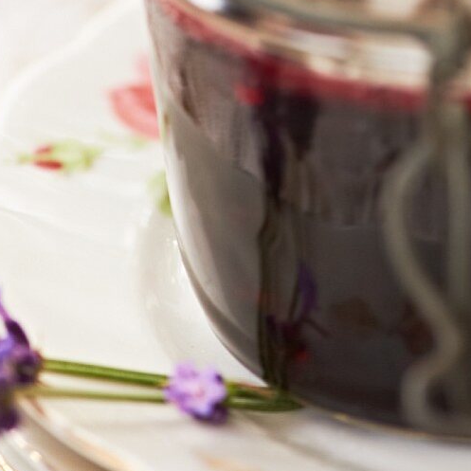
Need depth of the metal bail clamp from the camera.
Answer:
23.9 centimetres.
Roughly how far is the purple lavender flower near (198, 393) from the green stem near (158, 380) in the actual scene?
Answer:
0.7 centimetres.
